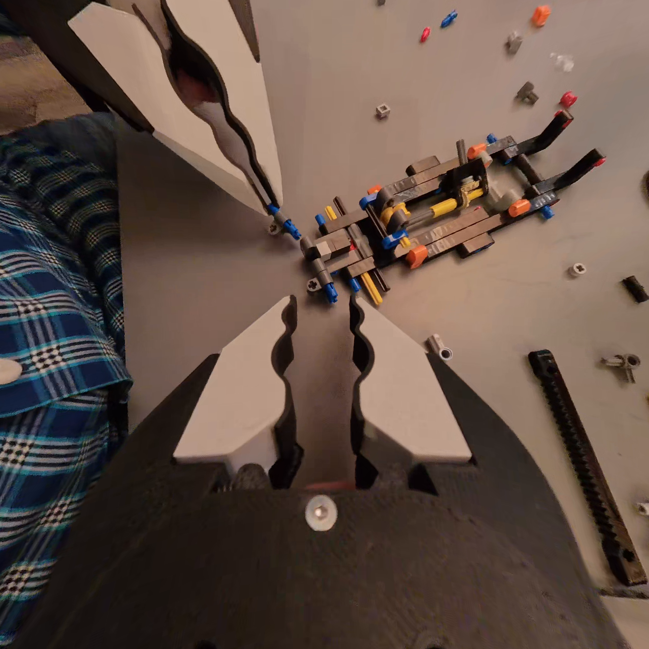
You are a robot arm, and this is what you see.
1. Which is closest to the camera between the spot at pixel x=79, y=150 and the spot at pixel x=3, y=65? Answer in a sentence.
In this photo, of the spot at pixel x=79, y=150 and the spot at pixel x=3, y=65, the one closer to the camera is the spot at pixel x=79, y=150.
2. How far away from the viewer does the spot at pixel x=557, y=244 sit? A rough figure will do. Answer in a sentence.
The camera sees the spot at pixel x=557, y=244 at a depth of 0.17 metres.
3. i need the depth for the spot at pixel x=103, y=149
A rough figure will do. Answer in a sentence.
The spot at pixel x=103, y=149 appears at a camera distance of 0.23 metres.
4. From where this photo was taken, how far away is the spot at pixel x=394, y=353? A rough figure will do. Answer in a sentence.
The range from the camera to the spot at pixel x=394, y=353 is 0.09 metres.
